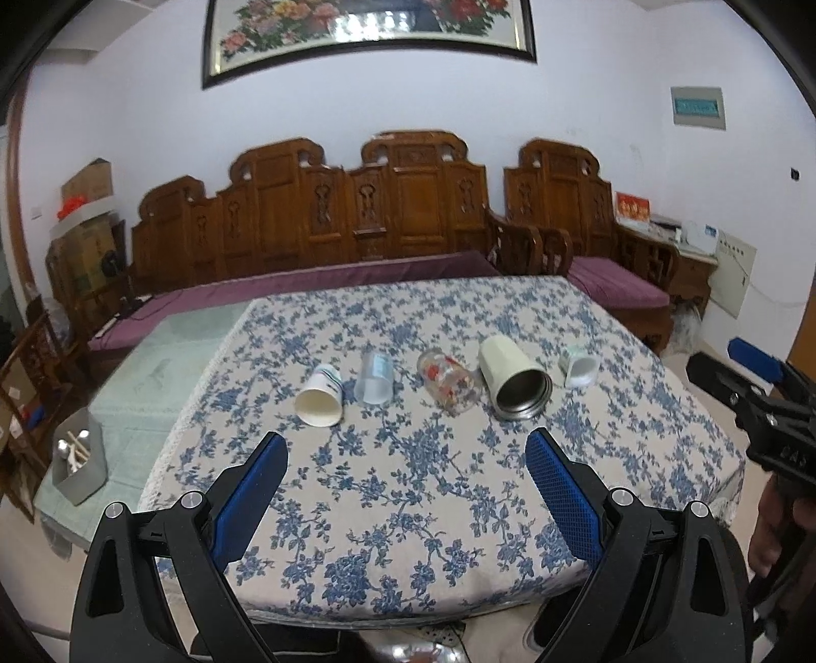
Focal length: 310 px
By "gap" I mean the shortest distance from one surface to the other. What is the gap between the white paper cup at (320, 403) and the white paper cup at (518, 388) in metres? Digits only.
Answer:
0.208
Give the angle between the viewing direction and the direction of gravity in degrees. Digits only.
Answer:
60
